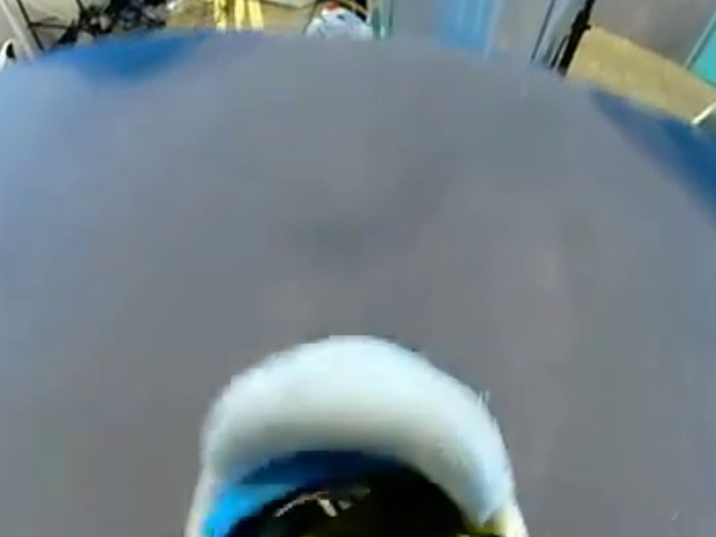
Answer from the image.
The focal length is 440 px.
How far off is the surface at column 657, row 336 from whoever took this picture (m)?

0.177

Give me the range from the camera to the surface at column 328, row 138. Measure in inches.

9.2

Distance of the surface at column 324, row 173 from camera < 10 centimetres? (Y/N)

N

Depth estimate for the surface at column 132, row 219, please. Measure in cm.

21.4

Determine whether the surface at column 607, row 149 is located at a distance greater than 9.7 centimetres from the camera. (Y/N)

Y

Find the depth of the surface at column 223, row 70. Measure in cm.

27.2

